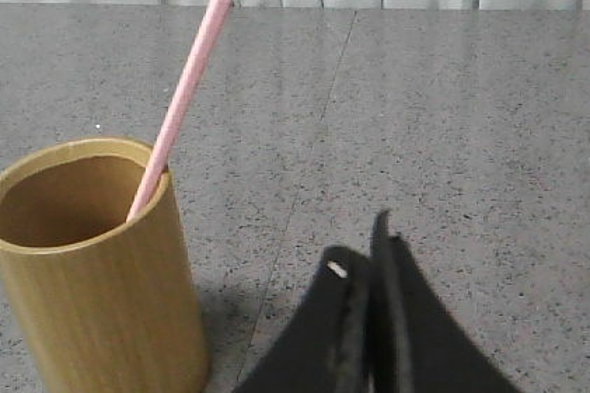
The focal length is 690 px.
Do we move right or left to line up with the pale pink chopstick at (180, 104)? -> left
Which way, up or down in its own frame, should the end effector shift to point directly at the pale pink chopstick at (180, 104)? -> down
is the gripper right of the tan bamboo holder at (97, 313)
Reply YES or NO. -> YES
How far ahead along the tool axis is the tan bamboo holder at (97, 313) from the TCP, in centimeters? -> 14.6 centimeters
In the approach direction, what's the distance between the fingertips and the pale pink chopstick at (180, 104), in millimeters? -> 185 millimeters
